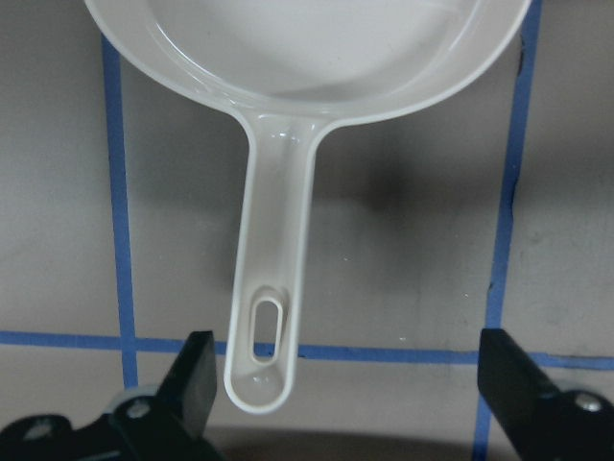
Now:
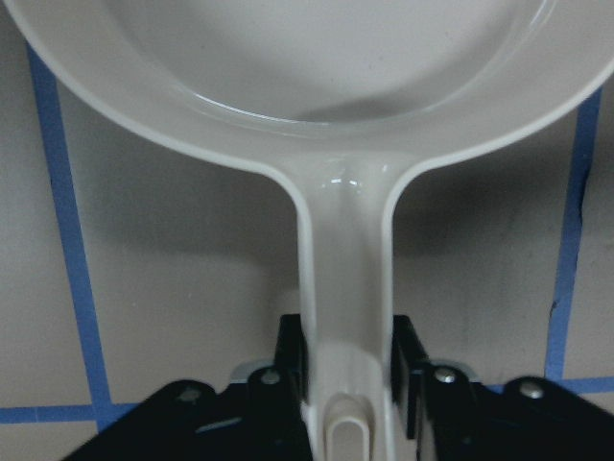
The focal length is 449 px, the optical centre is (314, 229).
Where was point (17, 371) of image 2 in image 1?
[66, 304]
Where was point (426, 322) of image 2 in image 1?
[386, 291]
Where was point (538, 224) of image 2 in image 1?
[477, 218]
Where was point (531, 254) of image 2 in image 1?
[471, 242]
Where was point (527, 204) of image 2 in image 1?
[468, 201]
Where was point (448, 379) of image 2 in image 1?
on the gripper
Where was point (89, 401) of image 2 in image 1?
[118, 334]
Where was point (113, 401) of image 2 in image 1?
[137, 336]
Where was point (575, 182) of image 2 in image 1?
[507, 187]
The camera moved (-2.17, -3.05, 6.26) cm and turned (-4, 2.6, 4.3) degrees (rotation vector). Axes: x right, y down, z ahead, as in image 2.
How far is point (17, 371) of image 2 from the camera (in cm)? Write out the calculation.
In image 1: (66, 304)
Lens distortion: small
Corrected for the turn = (66, 304) rotated by (4, -2.6, -4.3) degrees = (47, 293)
Disparity in y = 293 - 371 = -78 px
Pixels from centre = 293 - 229 = 64 px
Depth = (focal length · move down - pixels from centre · move ahead) / disparity = (449 · (-3.05) - 64 · 6.26) / (-78) = (-1369.45 - 400.64) / (-78) = -1770.09 / (-78) = 22.7 cm
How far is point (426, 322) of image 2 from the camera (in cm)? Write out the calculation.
In image 1: (386, 291)
Lens distortion: small
Corrected for the turn = (386, 291) rotated by (4, -2.6, -4.3) degrees = (368, 254)
Disparity in y = 254 - 322 = -68 px
Pixels from centre = 254 - 229 = 25 px
Depth = (focal length · move down - pixels from centre · move ahead) / disparity = (449 · (-3.05) - 25 · 6.26) / (-68) = (-1369.45 - 156.5) / (-68) = -1525.95 / (-68) = 22.4 cm
